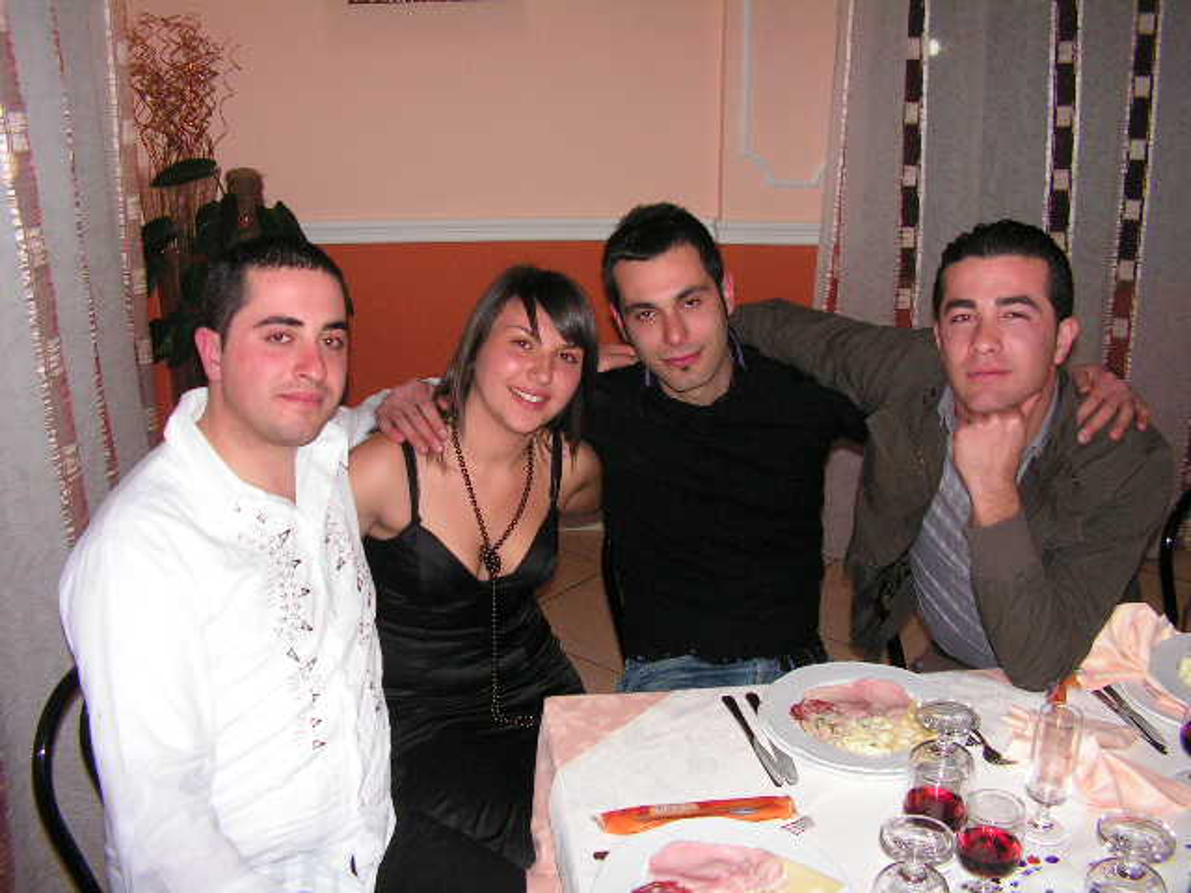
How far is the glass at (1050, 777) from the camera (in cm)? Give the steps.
Opposite edges: (1063, 699), (1037, 843)
Real size ≈ 15.5 cm
Apparent size = √((1063 - 1037)² + (843 - 699)²) = 146 px
Focal length ≈ 1240 px
Depth = focal length · real size / apparent size = 1240 · 15.5 / 146 = 131.6 cm
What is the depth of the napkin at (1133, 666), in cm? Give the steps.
Opposite edges: (1079, 668), (1190, 706)
Real size ≈ 15.2 cm
Apparent size = √((1190 - 1079)² + (706 - 668)²) = 117 px
Depth = focal length · real size / apparent size = 1240 · 15.2 / 117 = 161.1 cm
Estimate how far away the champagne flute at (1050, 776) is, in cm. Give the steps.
Opposite edges: (1064, 698), (1036, 843)
Real size ≈ 15.7 cm
Apparent size = √((1064 - 1036)² + (843 - 698)²) = 148 px
Depth = focal length · real size / apparent size = 1240 · 15.7 / 148 = 131.5 cm
